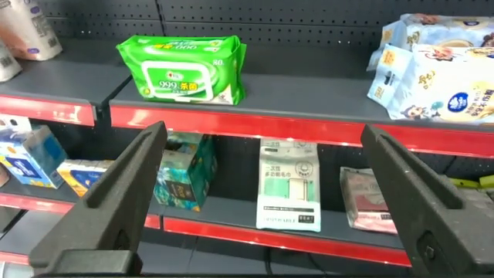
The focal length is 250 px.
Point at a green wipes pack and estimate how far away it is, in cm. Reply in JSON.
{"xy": [186, 69], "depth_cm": 40.3}
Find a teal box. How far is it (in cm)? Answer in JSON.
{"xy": [33, 154], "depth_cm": 81.9}
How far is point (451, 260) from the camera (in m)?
0.072
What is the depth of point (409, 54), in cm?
37.2
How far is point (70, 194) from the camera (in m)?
0.900
